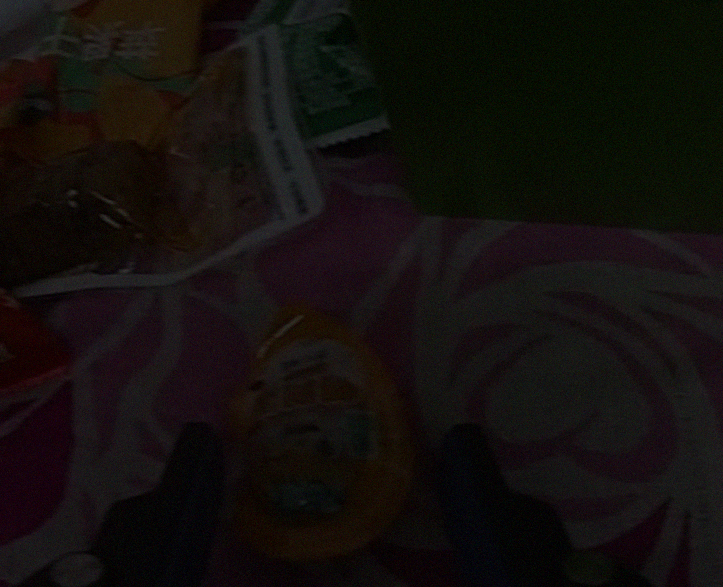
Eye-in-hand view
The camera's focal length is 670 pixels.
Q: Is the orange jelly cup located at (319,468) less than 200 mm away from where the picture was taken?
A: yes
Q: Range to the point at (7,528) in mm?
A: 129
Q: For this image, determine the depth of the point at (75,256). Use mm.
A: 149
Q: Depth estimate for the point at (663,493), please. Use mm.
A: 110
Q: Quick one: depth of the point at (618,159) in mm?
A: 121
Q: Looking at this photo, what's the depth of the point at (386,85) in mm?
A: 118
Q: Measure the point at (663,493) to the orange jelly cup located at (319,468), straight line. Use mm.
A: 62
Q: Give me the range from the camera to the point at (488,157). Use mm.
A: 130
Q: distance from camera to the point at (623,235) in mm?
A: 140
